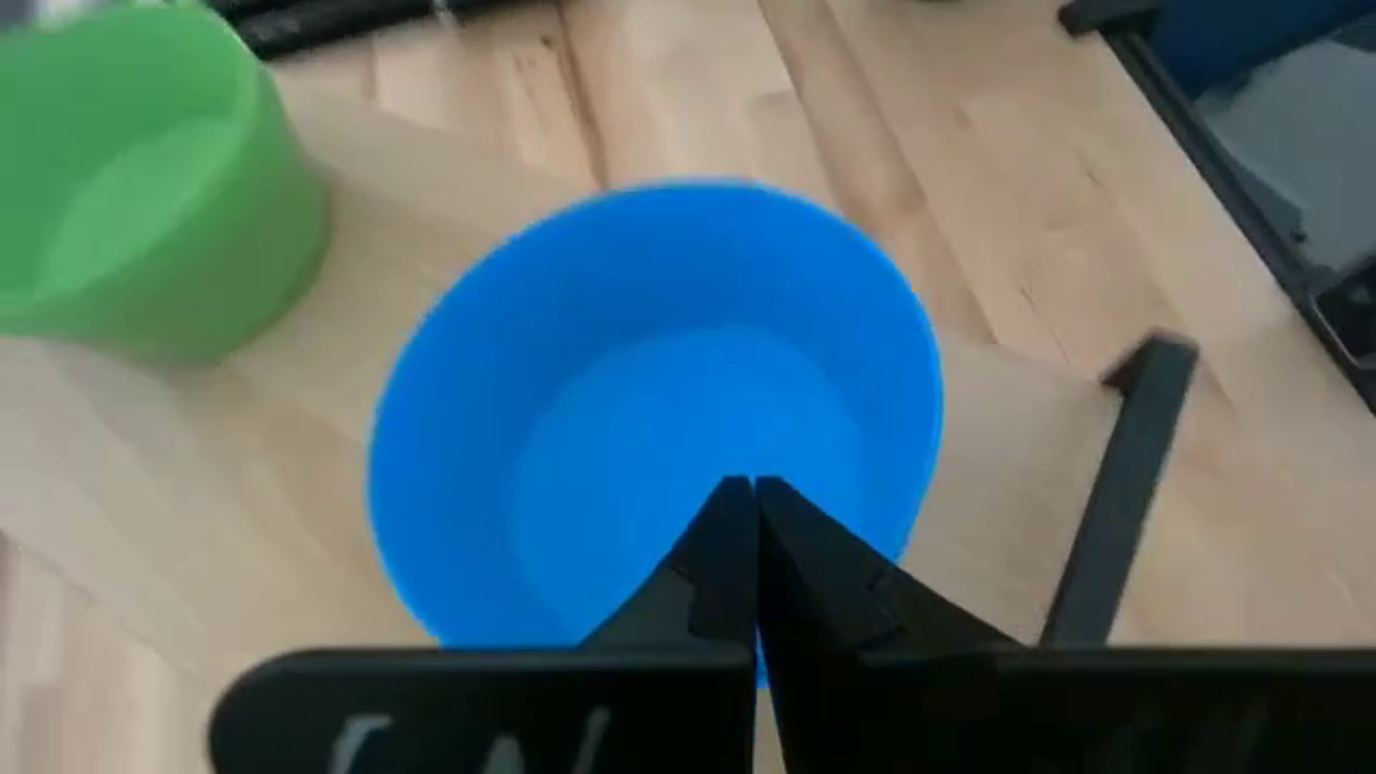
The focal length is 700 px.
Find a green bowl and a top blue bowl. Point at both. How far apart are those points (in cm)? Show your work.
Green bowl: pixel (164, 226), depth ~ 18.6 cm
Top blue bowl: pixel (680, 342), depth ~ 19.1 cm
Difference in the image plane ~ 14.3 cm
Depth difference = 19.1 - 18.6 = 0.5 cm
Straight-line distance = sqrt(difference in the image plane**2 + depth difference**2) = sqrt(14.3**2 + 0.5**2) = 14.3 cm
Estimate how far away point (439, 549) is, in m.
0.155
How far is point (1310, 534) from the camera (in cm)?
31.0
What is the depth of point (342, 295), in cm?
24.8
